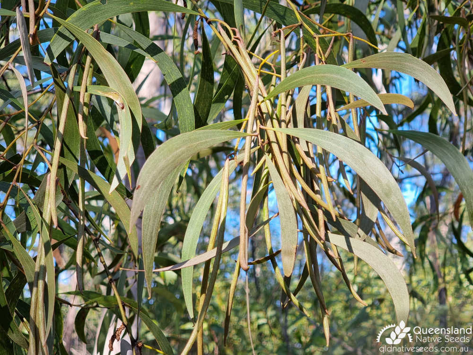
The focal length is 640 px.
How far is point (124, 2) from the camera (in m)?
0.656
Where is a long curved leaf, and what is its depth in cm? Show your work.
Position in the image: (364, 171)
Opposite edges: (284, 128), (414, 245)
Size in the image = sqrt((414 - 284)**2 + (245 - 128)**2) = 175 px
True size ~ 14.0 cm
Depth = focal length * true size / size in the image = 640 * 14.0 / 175 = 51.2 cm
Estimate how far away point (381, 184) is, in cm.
50.9
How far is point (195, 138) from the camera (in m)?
0.515
